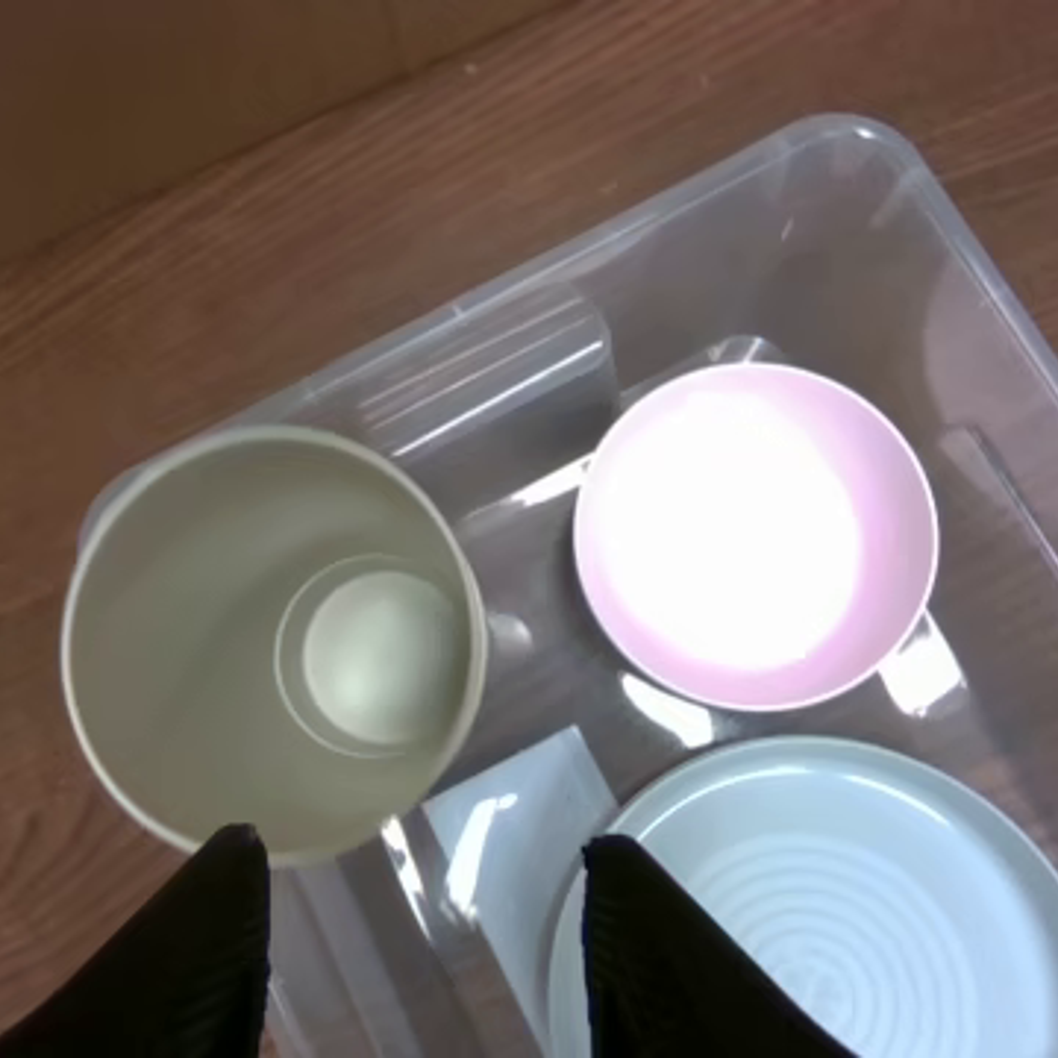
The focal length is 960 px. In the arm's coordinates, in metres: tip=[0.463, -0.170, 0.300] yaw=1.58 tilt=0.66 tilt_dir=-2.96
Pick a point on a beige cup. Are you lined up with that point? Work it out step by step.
Beige cup: at (274, 630)
Where the gripper would land if lowered straight down: (527, 754)
Gap right in the image ≈ -0.084 m
Gap up in the image ≈ 0.044 m
Image right, in the arm's axes = (cos(yaw), sin(yaw)) = (cos(1.58), sin(1.58)) = (-0.009, 1.000)
Image up, in the arm's axes = (-sin(yaw), cos(yaw)) = (-1.000, -0.009)
Move = gap right · image right + gap up · image up = -0.084 · (-0.009, 1.000) + 0.044 · (-1.000, -0.009) = (-0.043, -0.084) m
New position = tip + move = (0.463, -0.170) + (-0.043, -0.084) = (0.420, -0.254) m
Length of the move = √((-0.043)² + (-0.084)²) = 0.094 m
Lined up (within 0.02 m)? 0.094 ≥ 0.02, so no
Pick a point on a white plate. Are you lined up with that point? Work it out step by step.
White plate: at (883, 891)
Where the gripper would land if lowered straight down: (527, 754)
Gap right in the image ≈ 0.131 m
Gap up in the image ≈ -0.047 m
Image right, in the arm's axes = (cos(yaw), sin(yaw)) = (cos(1.58), sin(1.58)) = (-0.009, 1.000)
Image up, in the arm's axes = (-sin(yaw), cos(yaw)) = (-1.000, -0.009)
Move = gap right · image right + gap up · image up = 0.131 · (-0.009, 1.000) + (-0.047) · (-1.000, -0.009) = (0.046, 0.131) m
New position = tip + move = (0.463, -0.170) + (0.046, 0.131) = (0.509, -0.039) m
Length of the move = √(0.046² + 0.131²) = 0.139 m
Lined up (within 0.02 m)? 0.139 ≥ 0.02, so no
